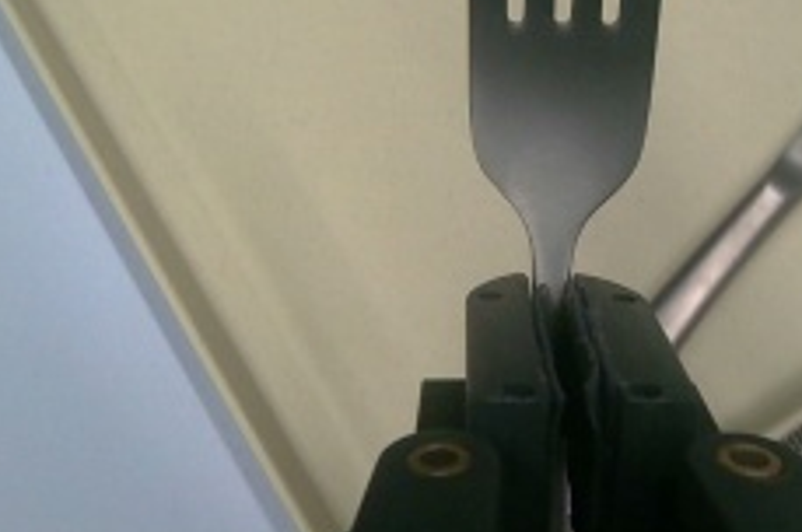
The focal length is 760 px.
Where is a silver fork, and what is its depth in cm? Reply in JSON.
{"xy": [558, 71], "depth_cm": 9.8}
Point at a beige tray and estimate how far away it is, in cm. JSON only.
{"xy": [239, 33], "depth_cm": 20.1}
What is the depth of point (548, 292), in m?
0.10
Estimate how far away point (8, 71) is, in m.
0.20
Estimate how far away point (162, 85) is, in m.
0.20
